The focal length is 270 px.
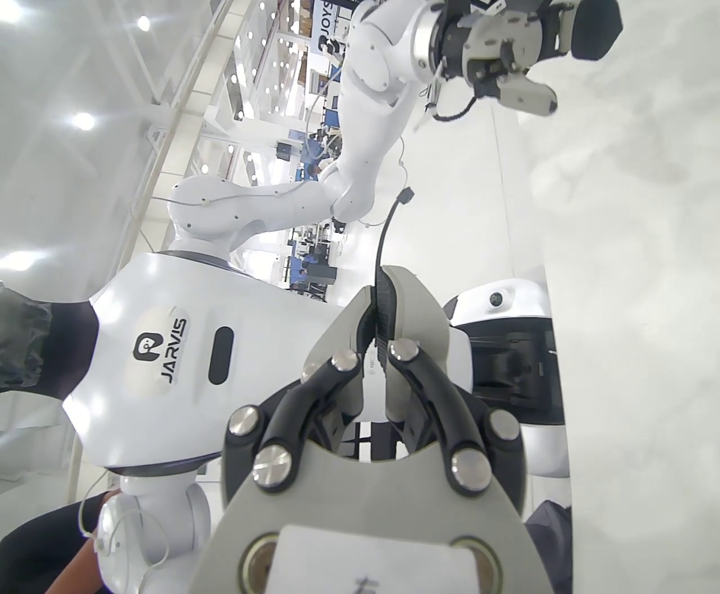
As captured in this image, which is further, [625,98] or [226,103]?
[226,103]

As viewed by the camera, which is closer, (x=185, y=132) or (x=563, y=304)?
(x=563, y=304)

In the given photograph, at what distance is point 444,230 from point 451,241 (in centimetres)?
15.8

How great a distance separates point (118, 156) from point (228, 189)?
16.008 ft

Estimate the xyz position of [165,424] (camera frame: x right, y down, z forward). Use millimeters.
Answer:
(-242, 161, 289)

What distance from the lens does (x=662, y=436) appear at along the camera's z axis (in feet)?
0.721

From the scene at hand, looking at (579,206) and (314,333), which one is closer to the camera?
(579,206)

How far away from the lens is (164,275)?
1.113 ft

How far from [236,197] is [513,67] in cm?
42.4

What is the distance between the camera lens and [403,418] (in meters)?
0.085

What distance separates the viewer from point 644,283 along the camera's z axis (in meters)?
0.253

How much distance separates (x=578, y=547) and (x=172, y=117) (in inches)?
232.38

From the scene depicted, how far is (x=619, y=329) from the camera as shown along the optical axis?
10.65 inches

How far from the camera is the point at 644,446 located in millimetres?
231

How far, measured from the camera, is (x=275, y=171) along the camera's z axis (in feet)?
18.107

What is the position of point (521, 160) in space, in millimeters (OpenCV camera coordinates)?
(799, -686, 1470)

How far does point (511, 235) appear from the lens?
1.459 m
